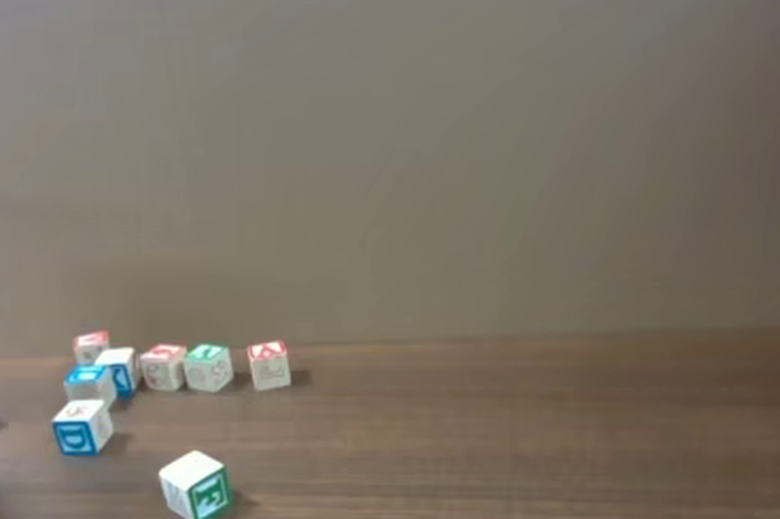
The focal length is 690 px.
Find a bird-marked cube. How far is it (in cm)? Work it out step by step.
Location: (81, 424)
Edges: (54, 427), (111, 427)
Apparent span = 111 - 54 = 57 px
Actual span ≈ 4.0 cm
Distance = focal length * actual span / apparent span = 690 * 4.0 / 57 = 48.4 cm
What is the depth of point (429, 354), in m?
0.62
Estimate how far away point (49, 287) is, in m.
0.67
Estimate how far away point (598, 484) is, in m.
0.42
